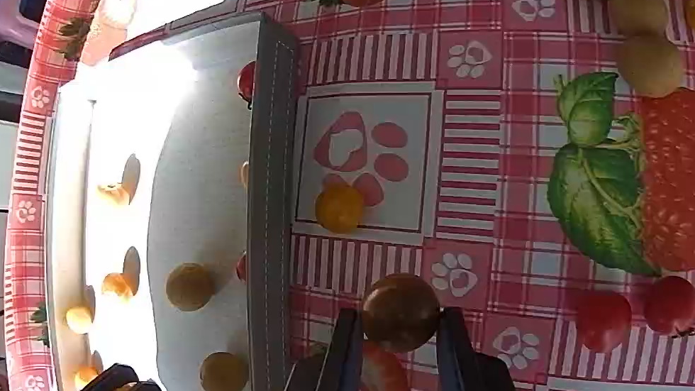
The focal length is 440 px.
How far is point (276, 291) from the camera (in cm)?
19.4
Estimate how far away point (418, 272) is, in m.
0.186
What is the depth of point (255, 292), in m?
0.178
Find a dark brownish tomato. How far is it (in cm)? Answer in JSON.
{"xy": [399, 311], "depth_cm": 11.6}
